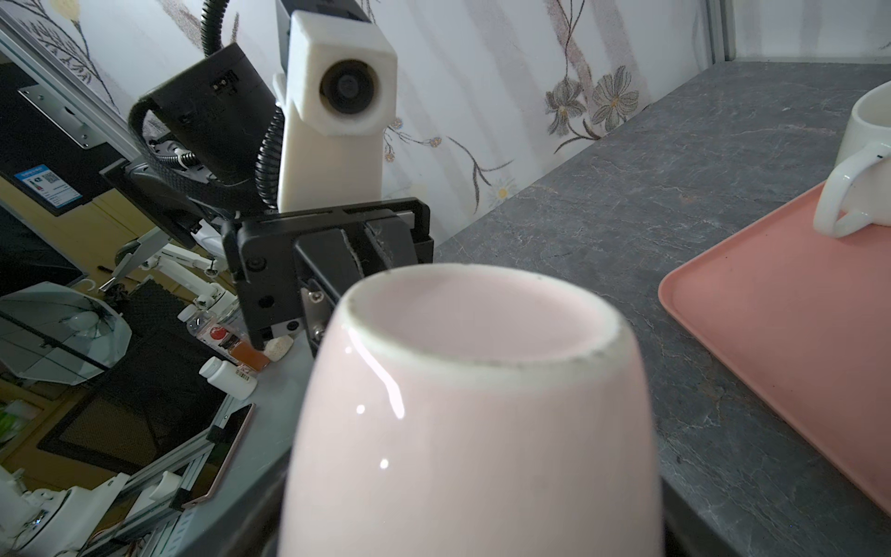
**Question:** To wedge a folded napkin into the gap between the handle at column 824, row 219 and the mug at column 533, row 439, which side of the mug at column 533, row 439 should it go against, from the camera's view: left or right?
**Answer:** Right.

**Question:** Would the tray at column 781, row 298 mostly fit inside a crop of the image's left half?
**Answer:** No.

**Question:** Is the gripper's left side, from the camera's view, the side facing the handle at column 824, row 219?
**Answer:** No.

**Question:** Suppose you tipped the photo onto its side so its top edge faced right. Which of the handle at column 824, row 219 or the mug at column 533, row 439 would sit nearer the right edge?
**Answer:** The handle.

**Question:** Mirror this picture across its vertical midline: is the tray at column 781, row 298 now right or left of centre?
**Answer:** Left.

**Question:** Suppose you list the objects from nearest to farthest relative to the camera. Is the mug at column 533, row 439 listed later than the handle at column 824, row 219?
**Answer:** No.

